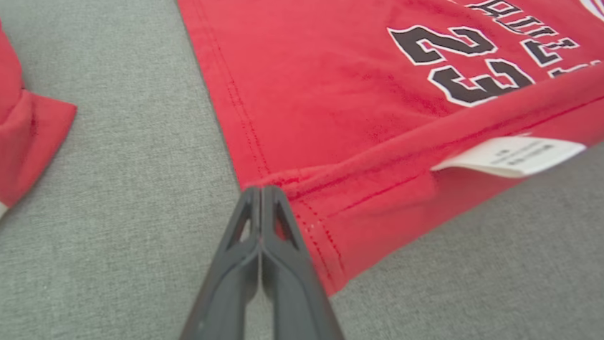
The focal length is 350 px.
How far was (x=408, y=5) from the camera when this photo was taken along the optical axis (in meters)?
0.285

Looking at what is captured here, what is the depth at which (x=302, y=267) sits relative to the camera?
0.244ft

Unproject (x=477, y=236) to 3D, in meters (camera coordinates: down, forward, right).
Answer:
(0.033, 0.187, 0.087)

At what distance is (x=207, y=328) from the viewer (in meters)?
0.061

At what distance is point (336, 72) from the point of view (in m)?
0.228

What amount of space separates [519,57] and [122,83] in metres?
0.276

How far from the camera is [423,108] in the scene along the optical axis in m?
0.223

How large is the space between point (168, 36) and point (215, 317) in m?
0.224

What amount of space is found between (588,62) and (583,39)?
0.033 metres

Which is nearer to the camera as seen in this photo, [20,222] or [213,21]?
[20,222]

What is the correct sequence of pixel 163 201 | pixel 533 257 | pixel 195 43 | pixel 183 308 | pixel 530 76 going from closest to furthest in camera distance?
1. pixel 183 308
2. pixel 163 201
3. pixel 533 257
4. pixel 195 43
5. pixel 530 76

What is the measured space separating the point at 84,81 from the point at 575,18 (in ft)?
1.281

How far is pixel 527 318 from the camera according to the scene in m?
0.176

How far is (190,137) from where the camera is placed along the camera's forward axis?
186mm

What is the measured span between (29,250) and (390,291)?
16.5cm

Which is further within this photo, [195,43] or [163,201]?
[195,43]

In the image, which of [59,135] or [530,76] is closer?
[59,135]

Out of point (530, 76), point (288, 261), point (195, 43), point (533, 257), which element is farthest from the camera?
point (530, 76)

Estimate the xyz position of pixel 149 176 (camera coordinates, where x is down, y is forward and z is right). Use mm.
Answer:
(3, 170, -78)

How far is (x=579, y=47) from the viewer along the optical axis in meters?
0.291

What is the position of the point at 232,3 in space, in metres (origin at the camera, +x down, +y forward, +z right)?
(-0.129, 0.264, -0.054)

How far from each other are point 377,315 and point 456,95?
5.78 inches

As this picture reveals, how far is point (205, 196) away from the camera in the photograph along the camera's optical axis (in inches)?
6.70
